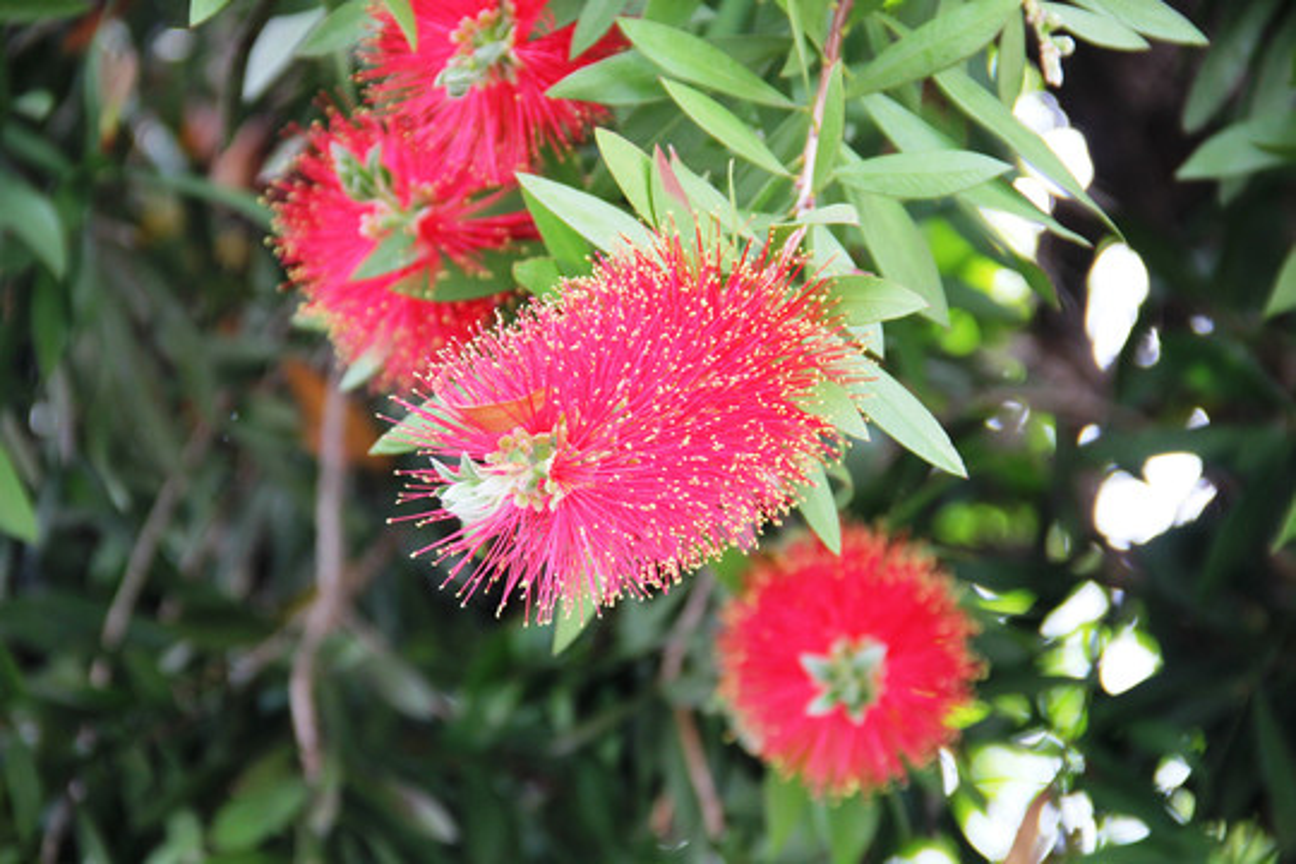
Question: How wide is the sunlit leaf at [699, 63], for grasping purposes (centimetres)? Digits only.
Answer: 0.8

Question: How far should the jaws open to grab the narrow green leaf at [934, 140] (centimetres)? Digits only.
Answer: 1.0

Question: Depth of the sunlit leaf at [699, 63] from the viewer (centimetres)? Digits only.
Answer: 41.6

